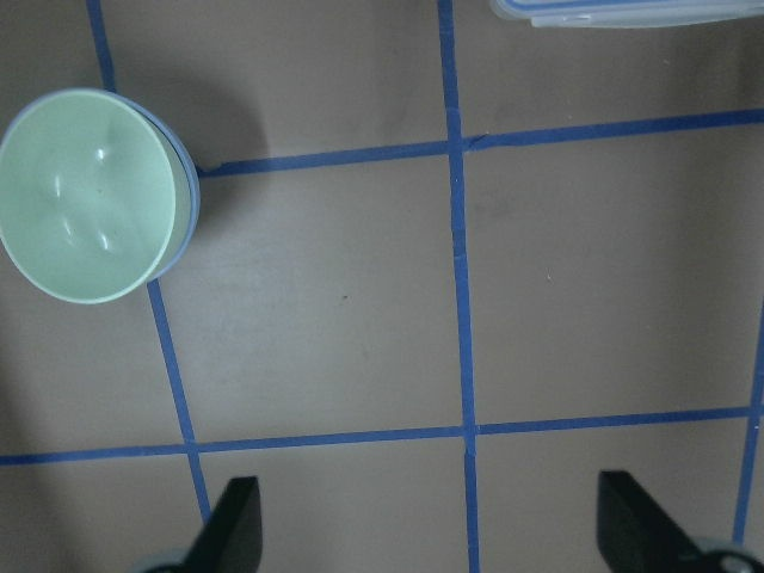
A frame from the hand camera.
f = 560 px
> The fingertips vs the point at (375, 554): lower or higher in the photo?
The fingertips are higher in the photo.
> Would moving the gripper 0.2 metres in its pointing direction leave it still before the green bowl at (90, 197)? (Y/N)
Y
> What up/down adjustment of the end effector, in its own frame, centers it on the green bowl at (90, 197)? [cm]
Move the gripper 9.5 centimetres up.
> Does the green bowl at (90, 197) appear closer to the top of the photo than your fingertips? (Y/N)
Y.
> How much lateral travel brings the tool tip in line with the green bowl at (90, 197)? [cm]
Best guess: 23.0 centimetres left.
